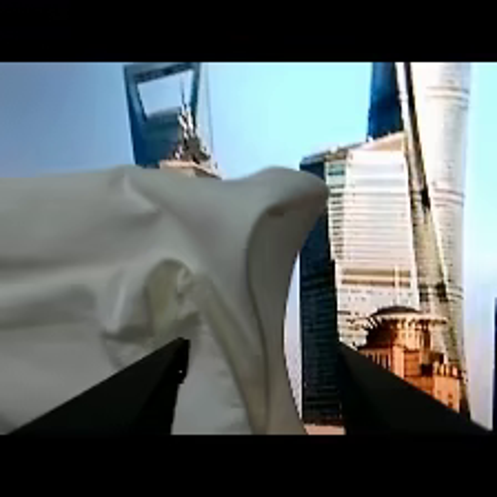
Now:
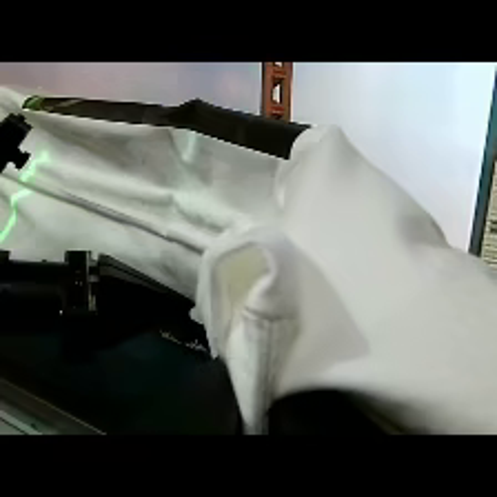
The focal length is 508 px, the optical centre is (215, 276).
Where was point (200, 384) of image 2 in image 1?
on the gripper
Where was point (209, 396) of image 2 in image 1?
on the gripper
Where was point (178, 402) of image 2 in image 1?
on the gripper
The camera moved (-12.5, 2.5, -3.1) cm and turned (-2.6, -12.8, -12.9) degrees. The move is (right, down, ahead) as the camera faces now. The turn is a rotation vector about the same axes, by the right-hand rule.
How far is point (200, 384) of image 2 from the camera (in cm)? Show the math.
Same point in image 1: it moves with the camera, so can't triangulate
Estimated depth ~ 12.6 cm
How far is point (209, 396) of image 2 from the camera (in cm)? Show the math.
Same point in image 1: it moves with the camera, so can't triangulate
Estimated depth ~ 12.0 cm
